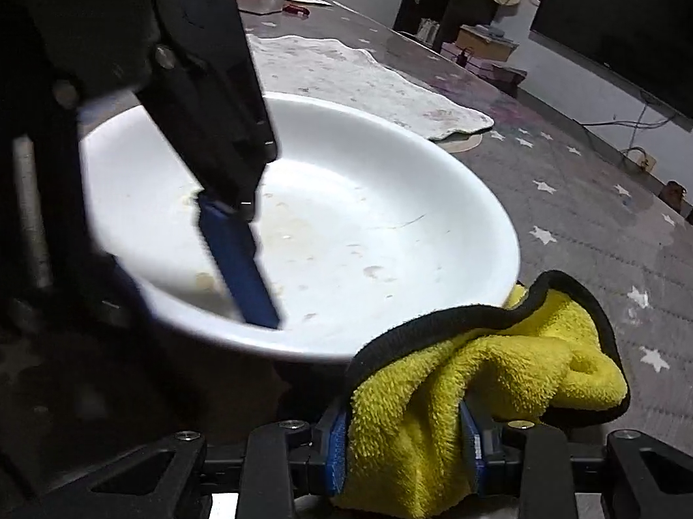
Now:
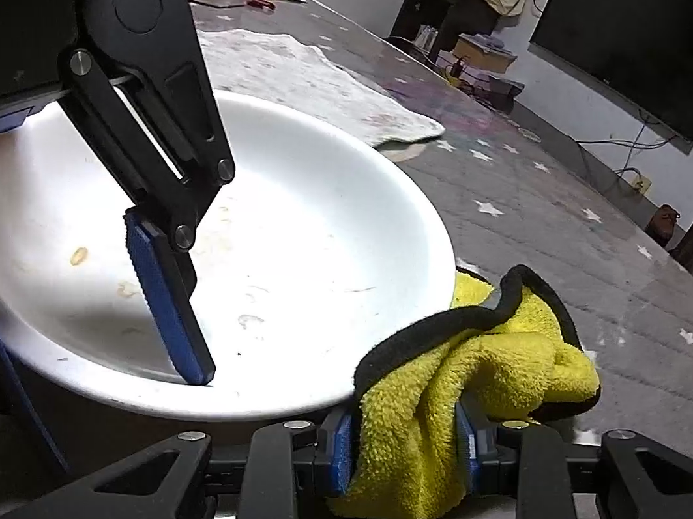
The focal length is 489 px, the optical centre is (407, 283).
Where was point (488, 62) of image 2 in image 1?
[491, 52]
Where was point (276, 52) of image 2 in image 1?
[328, 56]
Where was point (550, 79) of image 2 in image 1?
[552, 65]
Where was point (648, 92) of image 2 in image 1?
[647, 73]
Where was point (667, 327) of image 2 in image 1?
out of view
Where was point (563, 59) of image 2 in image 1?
[563, 45]
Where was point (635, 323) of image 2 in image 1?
[671, 275]
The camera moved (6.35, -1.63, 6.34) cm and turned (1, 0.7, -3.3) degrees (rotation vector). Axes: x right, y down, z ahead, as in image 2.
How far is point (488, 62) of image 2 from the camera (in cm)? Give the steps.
In image 1: (491, 52)
Lens distortion: too large to triangulate
Estimated depth ≈ 241.0 cm
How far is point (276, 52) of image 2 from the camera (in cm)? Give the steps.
In image 1: (328, 56)
Lens distortion: too large to triangulate
Estimated depth ≈ 51.6 cm
